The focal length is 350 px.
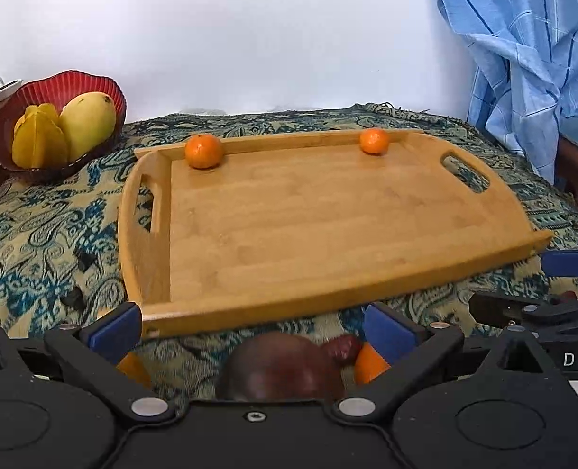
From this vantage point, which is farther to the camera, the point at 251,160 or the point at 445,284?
the point at 251,160

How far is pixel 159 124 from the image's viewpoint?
541 millimetres

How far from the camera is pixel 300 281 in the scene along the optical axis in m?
0.246

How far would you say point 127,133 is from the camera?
1.668 feet

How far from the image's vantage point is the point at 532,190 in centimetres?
40.8

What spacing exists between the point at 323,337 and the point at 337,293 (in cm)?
3.0

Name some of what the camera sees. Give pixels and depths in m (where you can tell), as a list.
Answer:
- wooden tray [304, 227]: 0.295 m
- white wall [258, 15]: 0.577 m
- mango [87, 124]: 0.376 m
- dark fruit [281, 366]: 0.159 m
- red bowl [20, 110]
- blue checked fabric [542, 38]

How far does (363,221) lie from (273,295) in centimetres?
13.1

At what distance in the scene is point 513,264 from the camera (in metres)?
0.277

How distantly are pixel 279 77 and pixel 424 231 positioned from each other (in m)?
0.493

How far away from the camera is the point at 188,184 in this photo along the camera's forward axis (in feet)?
1.132

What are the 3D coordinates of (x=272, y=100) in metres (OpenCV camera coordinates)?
(-0.029, -0.270, 0.680)

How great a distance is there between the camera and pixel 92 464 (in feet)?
0.133

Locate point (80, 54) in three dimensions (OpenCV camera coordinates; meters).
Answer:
(-0.392, -0.345, 0.527)

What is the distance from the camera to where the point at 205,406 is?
62mm

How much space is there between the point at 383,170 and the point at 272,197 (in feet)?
0.458

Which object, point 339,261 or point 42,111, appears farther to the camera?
point 42,111

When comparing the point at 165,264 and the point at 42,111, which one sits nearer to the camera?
the point at 165,264
